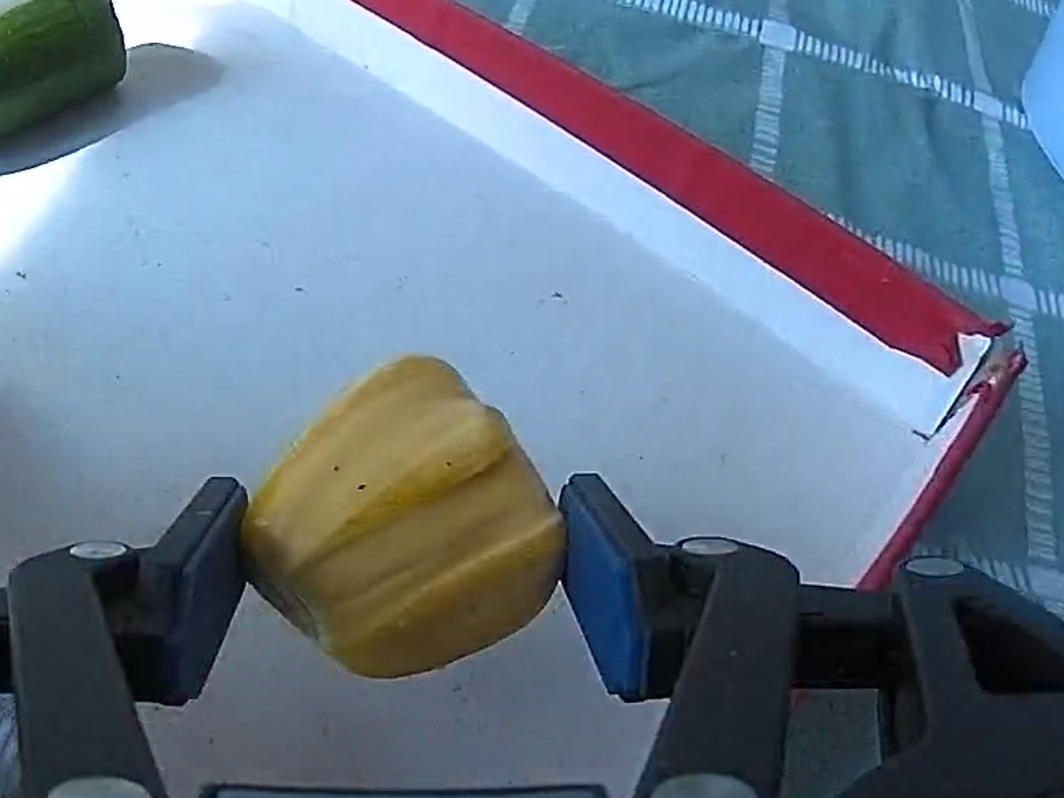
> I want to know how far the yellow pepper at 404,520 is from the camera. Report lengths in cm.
12.5 centimetres
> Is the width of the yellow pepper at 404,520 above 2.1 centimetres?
Yep
